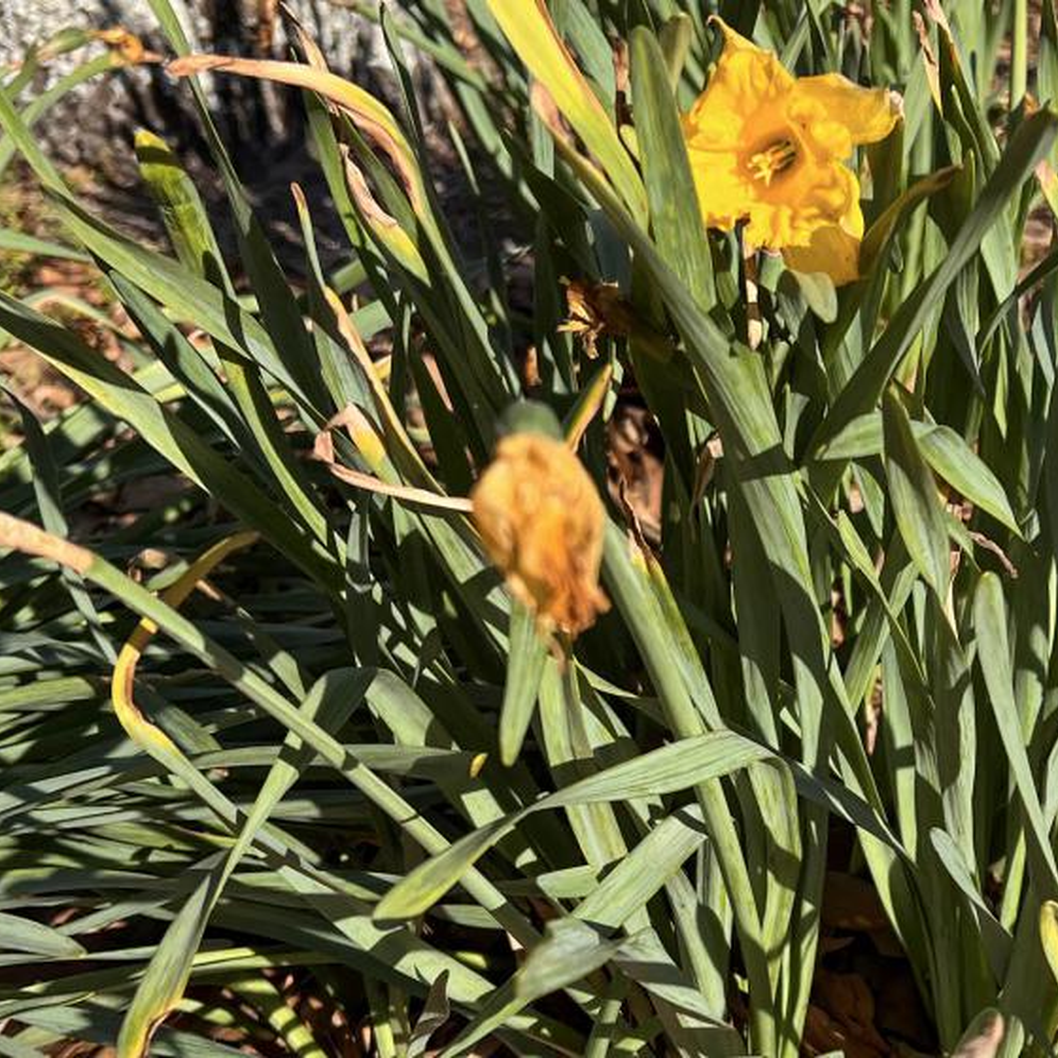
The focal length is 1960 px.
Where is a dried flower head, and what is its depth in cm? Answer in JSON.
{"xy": [543, 529], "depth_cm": 41.4}
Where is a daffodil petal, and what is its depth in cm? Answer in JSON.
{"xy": [739, 95], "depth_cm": 61.3}
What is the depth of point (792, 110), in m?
0.607
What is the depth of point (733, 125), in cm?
62.1
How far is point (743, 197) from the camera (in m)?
0.617
